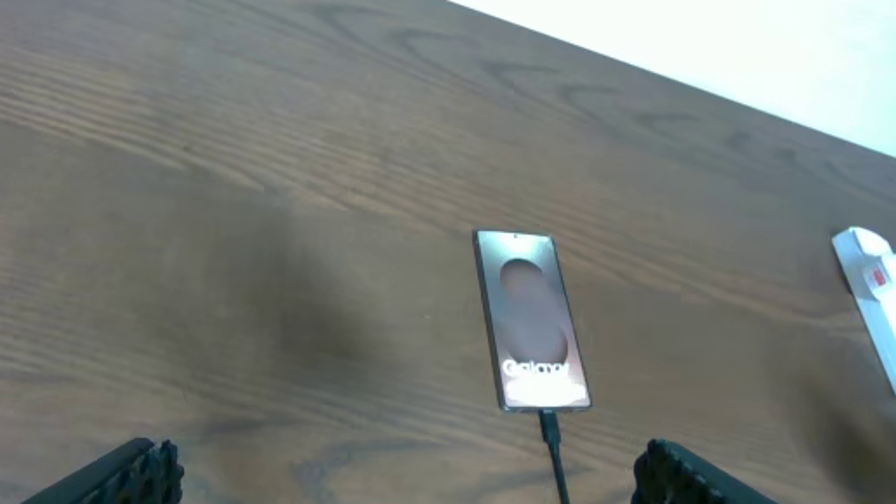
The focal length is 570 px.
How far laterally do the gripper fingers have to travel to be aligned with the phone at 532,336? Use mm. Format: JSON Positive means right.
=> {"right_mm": 102}
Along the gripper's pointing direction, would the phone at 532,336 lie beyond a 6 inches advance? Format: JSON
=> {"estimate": true}
